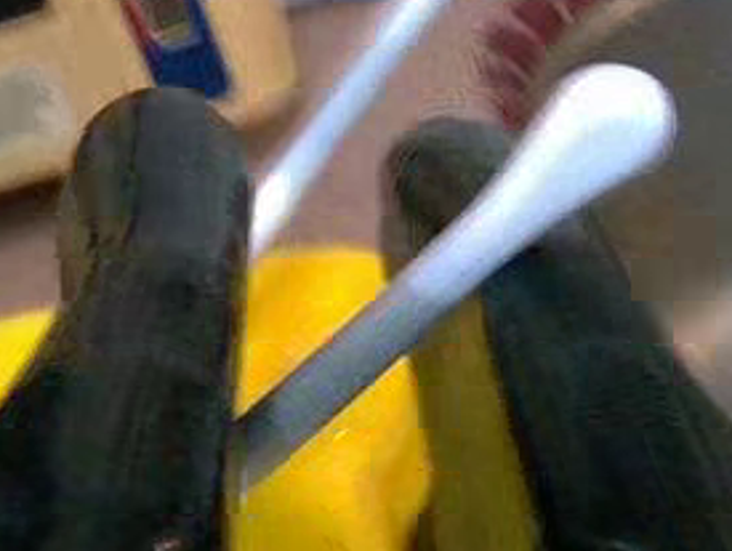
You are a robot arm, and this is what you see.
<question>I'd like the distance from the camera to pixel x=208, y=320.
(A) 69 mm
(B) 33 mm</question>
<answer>A</answer>
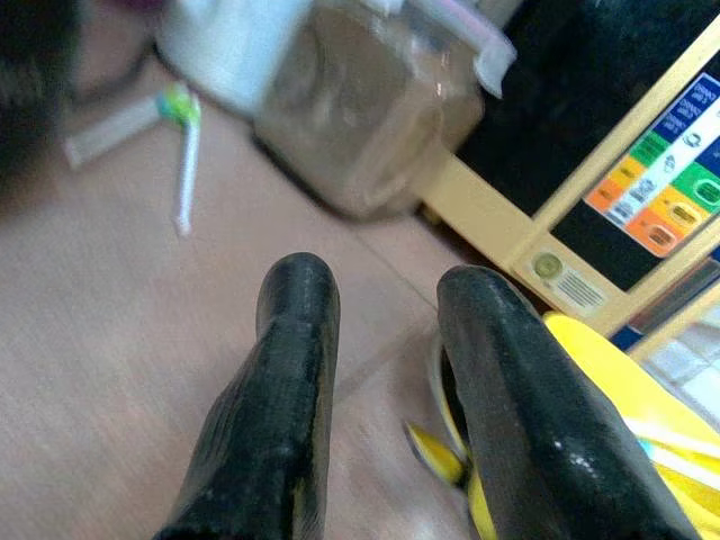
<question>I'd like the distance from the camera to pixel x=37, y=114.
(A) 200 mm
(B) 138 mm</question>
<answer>B</answer>
